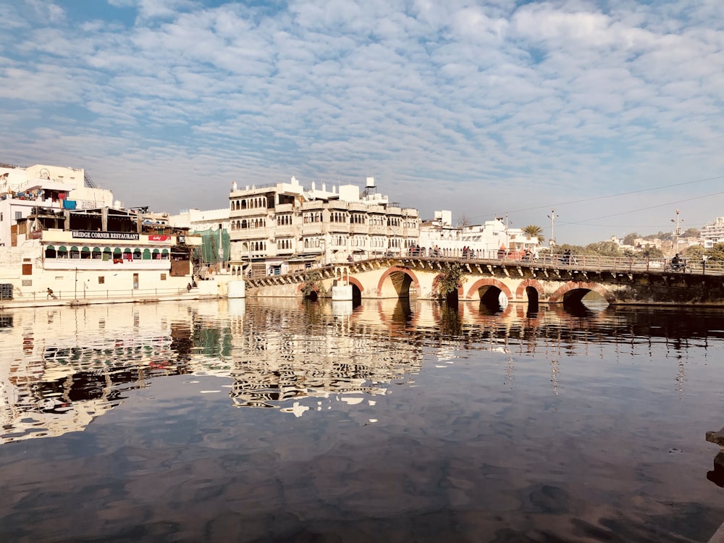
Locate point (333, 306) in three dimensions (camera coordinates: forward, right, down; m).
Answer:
(64.75, -3.47, 4.26)

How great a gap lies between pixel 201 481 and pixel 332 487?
2.66m

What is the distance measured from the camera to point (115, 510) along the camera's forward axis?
9484 mm

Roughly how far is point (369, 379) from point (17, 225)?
70.1 metres

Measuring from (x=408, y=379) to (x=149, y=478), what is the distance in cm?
1127

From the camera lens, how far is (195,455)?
40.1 ft

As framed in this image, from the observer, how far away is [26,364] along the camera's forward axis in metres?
24.0

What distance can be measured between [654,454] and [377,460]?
6315mm

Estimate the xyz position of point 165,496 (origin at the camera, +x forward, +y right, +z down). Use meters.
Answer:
(10.06, -3.71, 4.24)

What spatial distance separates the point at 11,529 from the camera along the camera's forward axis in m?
8.81

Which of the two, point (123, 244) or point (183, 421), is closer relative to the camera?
point (183, 421)

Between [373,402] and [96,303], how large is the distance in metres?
58.4

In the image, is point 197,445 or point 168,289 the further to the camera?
point 168,289

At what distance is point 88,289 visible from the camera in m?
69.5

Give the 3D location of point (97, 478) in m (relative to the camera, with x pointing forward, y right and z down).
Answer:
(10.89, -5.40, 4.23)

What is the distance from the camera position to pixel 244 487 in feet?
34.2

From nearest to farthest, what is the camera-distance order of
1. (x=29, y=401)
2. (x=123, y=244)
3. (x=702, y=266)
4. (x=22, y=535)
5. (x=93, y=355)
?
(x=22, y=535) < (x=29, y=401) < (x=93, y=355) < (x=702, y=266) < (x=123, y=244)

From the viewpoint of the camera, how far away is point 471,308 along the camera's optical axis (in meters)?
59.2

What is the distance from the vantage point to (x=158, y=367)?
2347 cm

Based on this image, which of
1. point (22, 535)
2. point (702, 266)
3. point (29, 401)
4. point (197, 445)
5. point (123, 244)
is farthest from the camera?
point (123, 244)

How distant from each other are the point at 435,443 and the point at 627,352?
18.5 metres

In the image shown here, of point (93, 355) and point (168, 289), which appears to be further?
point (168, 289)

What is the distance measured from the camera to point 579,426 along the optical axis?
46.7ft
